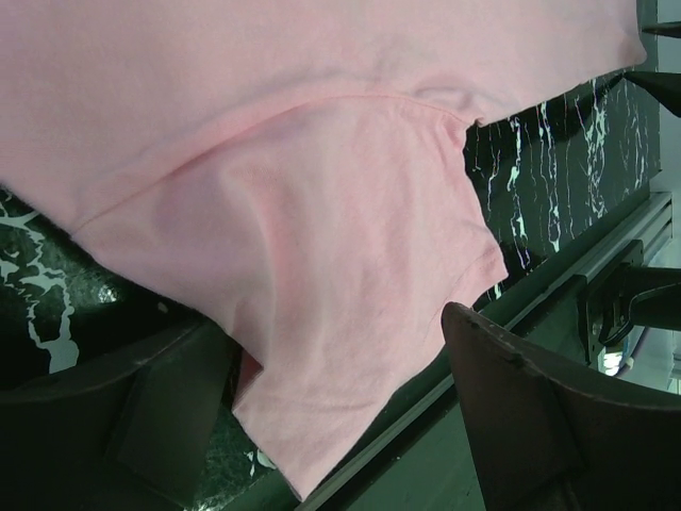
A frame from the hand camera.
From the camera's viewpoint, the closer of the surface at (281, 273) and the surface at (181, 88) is the surface at (181, 88).
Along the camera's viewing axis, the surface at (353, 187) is 7.4 inches out.
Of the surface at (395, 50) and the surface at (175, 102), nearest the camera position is the surface at (175, 102).
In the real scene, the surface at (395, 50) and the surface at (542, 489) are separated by 7.7 inches, point to point.
